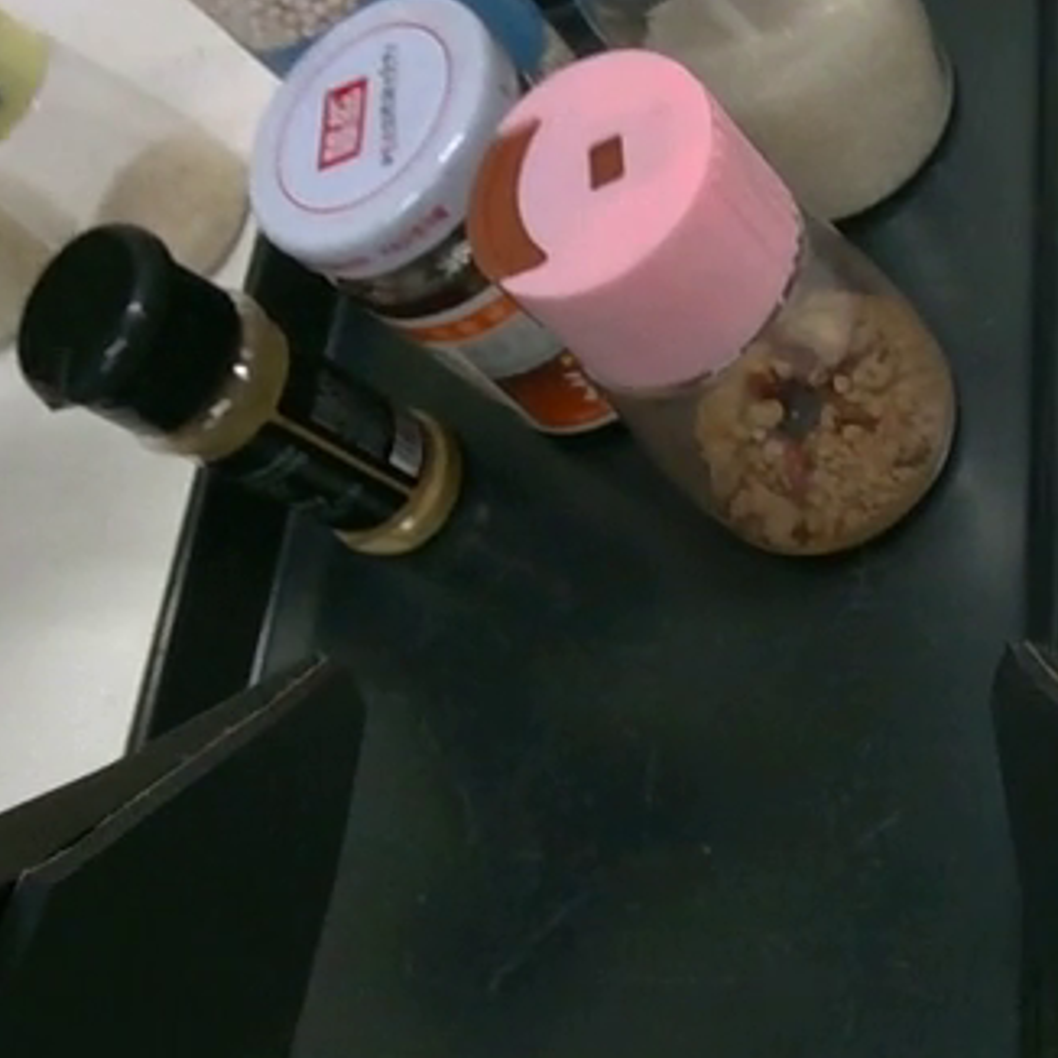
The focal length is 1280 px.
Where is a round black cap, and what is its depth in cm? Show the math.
Location: (131, 339)
Opposite edges: (43, 278), (209, 402)
Apparent size = √((209 − 43)² + (402 − 278)²) = 207 px
Physical size ≈ 4.3 cm
Distance = focal length × physical size / apparent size = 1280 × 4.3 / 207 = 26.6 cm
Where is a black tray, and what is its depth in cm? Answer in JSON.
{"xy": [670, 997], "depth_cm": 26.3}
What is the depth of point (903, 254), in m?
0.302
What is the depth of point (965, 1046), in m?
0.234
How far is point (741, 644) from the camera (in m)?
0.285
